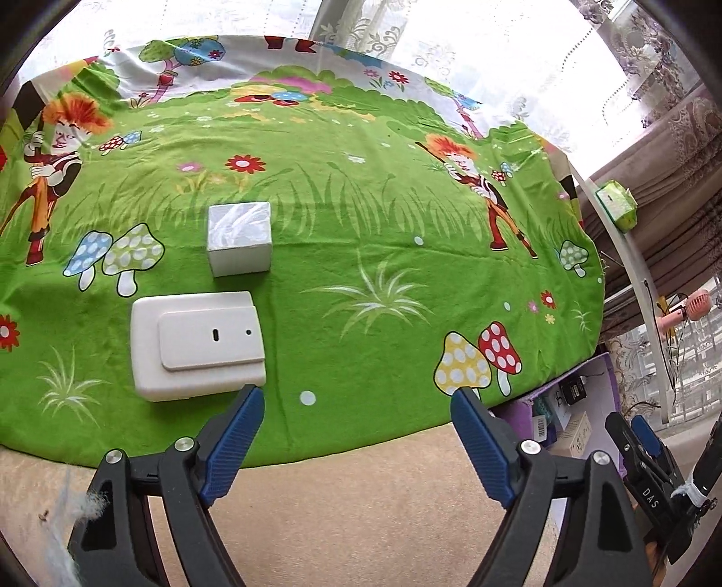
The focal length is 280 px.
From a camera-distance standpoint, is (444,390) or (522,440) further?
(444,390)

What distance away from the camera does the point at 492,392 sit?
0.222m

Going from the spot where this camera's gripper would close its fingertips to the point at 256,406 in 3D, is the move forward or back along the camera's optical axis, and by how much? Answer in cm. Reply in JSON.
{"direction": "back", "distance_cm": 2.7}

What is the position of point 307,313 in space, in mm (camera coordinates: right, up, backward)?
(-34, -1, -194)

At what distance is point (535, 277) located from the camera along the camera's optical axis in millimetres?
323

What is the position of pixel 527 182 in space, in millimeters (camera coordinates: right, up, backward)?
(316, 240, -402)

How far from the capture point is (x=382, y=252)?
239mm

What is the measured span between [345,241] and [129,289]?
0.178 metres

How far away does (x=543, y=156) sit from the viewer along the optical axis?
374mm

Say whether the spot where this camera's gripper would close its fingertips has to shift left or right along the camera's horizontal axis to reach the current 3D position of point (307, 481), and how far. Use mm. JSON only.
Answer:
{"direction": "left", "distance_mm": 25}

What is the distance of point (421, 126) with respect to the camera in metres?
0.403

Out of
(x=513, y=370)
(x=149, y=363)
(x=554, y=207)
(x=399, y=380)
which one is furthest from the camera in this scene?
(x=554, y=207)

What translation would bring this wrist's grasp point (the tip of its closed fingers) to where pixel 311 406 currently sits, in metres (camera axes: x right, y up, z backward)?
(-0.028, -0.025, -0.039)

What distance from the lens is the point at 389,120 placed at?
374 mm

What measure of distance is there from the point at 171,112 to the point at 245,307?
1.086 feet

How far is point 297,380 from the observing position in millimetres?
173

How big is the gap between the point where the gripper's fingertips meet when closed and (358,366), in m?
0.060

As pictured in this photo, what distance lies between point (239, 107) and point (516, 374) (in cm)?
46.5

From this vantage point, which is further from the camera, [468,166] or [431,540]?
[468,166]

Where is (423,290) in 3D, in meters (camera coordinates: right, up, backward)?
(0.059, 0.019, -0.239)

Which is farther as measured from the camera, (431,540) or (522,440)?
(431,540)

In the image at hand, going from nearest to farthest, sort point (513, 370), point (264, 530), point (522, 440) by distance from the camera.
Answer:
point (522, 440)
point (264, 530)
point (513, 370)

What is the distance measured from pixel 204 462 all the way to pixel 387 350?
156mm

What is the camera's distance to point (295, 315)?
0.190m

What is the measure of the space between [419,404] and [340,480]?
0.294 ft

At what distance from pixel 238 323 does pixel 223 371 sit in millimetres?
31

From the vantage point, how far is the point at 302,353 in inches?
7.15
